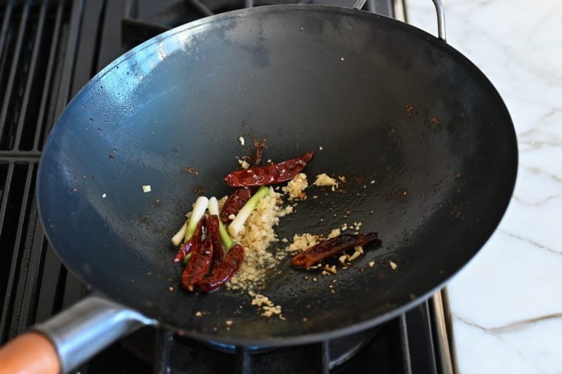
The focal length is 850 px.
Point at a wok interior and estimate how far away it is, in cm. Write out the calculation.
Pixel: (294, 114)
Endpoints: (39, 184), (512, 143)
Size in pixels = sqrt((512 - 39)^2 + (184 - 143)^2) = 475 px
Actual size ≈ 33.1 cm
Depth = focal length * actual size / size in pixels = 850 * 33.1 / 475 = 59.2 cm
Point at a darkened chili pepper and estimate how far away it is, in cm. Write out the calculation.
Pixel: (268, 173)
Endpoints: (226, 183), (313, 155)
Size in pixels = sqrt((313 - 226)^2 + (183 - 155)^2) = 91 px
Actual size ≈ 6.7 cm
Depth = focal length * actual size / size in pixels = 850 * 6.7 / 91 = 62.6 cm
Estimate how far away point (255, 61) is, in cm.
64.0
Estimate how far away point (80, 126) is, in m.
0.575
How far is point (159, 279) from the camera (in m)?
0.550
